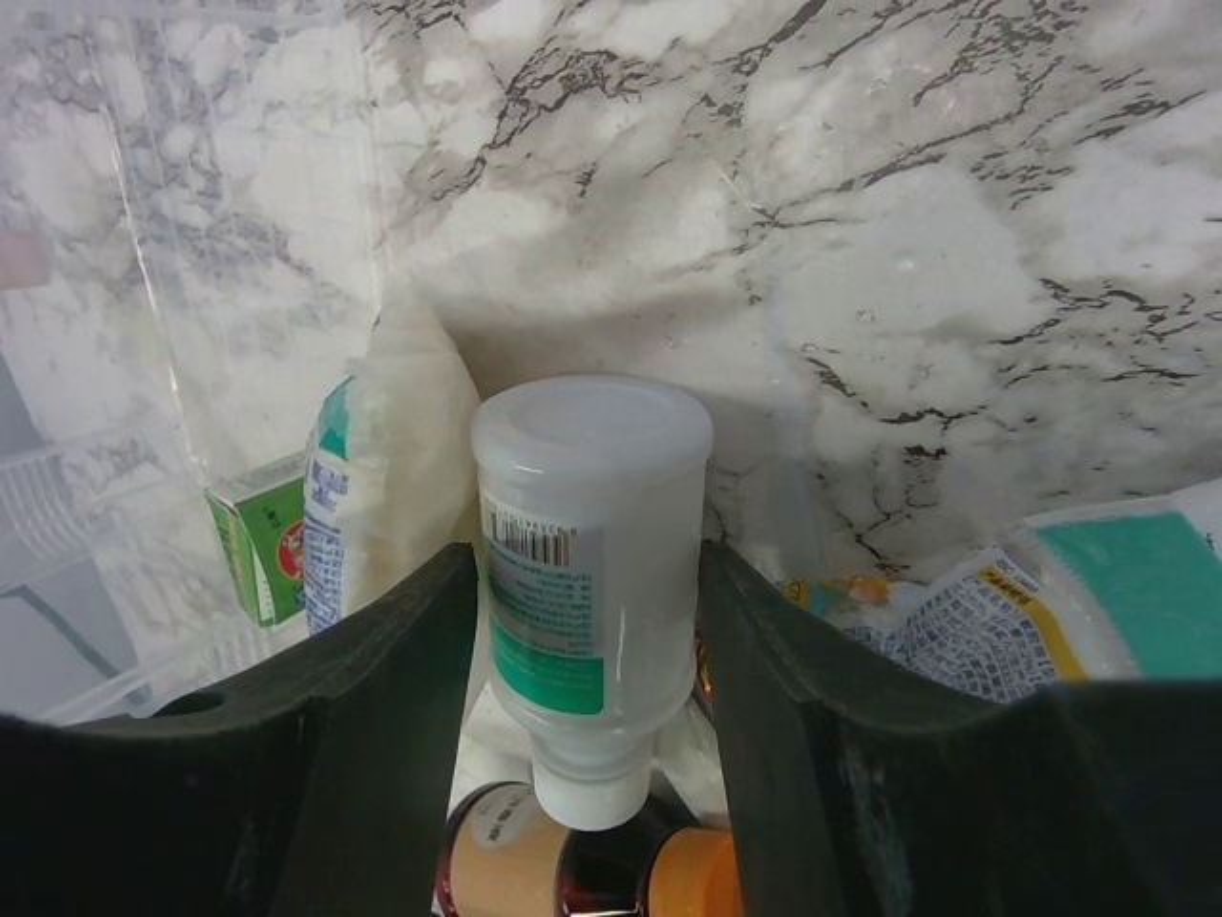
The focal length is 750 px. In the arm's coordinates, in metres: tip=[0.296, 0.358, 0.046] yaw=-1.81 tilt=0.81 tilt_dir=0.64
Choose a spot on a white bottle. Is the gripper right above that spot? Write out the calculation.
White bottle: pixel (589, 449)
Going straight down, the gripper lands at: (585, 561)
Gap right in the image ≈ 0.007 m
Gap up in the image ≈ 0.027 m
Image right, in the arm's axes = (cos(yaw), sin(yaw)) = (cos(-1.81), sin(-1.81)) = (-0.237, -0.972)
Image up, in the arm's axes = (-sin(yaw), cos(yaw)) = (0.972, -0.237)
Move = gap right · image right + gap up · image up = 0.007 · (-0.237, -0.972) + 0.027 · (0.972, -0.237) = (0.025, -0.013) m
Target = tip + move = (0.296, 0.358) + (0.025, -0.013) = (0.321, 0.345) m
Distance to move = √(0.025² + (-0.013)²) = 0.028 m
Lined up (within 0.02 m)? 0.028 ≥ 0.02, so no
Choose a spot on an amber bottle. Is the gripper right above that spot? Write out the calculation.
Amber bottle: pixel (506, 841)
Going straight down, the gripper lands at: (585, 561)
Gap right in the image ≈ -0.031 m
Gap up in the image ≈ -0.097 m
Image right, in the arm's axes = (cos(yaw), sin(yaw)) = (cos(-1.81), sin(-1.81)) = (-0.237, -0.972)
Image up, in the arm's axes = (-sin(yaw), cos(yaw)) = (0.972, -0.237)
Move = gap right · image right + gap up · image up = -0.031 · (-0.237, -0.972) + (-0.097) · (0.972, -0.237) = (-0.087, 0.053) m
Target = tip + move = (0.296, 0.358) + (-0.087, 0.053) = (0.209, 0.411) m
Distance to move = √((-0.087)² + 0.053²) = 0.102 m
Lined up (within 0.02 m)? 0.102 ≥ 0.02, so no
